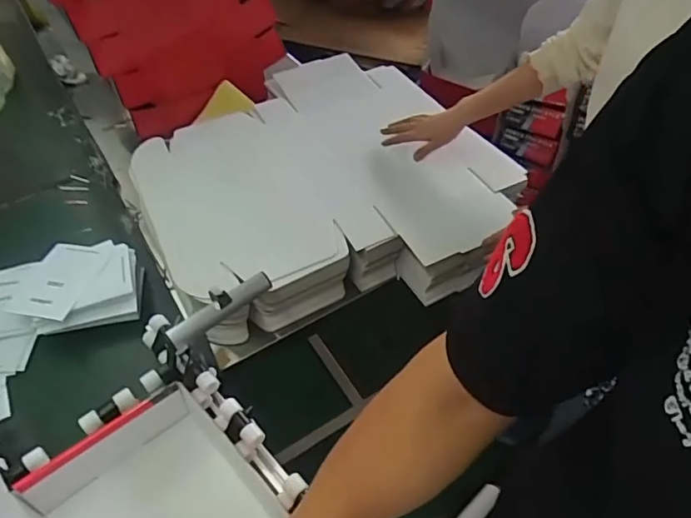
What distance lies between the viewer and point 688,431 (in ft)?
0.670

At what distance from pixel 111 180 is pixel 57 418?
0.501m

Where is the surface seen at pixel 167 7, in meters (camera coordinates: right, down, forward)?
(-0.381, -0.540, 1.098)

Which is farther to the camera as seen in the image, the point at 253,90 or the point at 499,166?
the point at 253,90

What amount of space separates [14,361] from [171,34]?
800 millimetres

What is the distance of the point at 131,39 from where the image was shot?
1.172 metres

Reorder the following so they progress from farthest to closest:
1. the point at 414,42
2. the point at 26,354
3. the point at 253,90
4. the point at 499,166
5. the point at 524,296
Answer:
1. the point at 414,42
2. the point at 253,90
3. the point at 499,166
4. the point at 26,354
5. the point at 524,296

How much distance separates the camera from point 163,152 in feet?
3.297

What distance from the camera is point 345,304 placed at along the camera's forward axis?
88.7 cm

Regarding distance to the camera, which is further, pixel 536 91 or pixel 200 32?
pixel 200 32

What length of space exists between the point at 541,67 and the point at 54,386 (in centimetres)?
85.5

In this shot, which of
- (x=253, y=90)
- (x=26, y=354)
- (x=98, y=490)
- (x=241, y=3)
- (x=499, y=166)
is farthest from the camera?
(x=253, y=90)

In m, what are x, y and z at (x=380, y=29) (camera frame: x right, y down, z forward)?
(0.167, -1.082, 2.415)

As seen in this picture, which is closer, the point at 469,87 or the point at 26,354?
the point at 26,354

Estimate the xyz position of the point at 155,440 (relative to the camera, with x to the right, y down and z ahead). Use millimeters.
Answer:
(-242, 231, 651)

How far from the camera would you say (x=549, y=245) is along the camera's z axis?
264 mm

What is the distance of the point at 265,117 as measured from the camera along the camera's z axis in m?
1.060

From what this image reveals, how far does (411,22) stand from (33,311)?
7.247 feet

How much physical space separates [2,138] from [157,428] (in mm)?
761

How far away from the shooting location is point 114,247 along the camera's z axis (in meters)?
0.823

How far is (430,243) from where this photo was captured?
3.203 ft

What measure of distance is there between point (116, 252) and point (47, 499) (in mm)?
369

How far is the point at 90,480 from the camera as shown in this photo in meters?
0.607
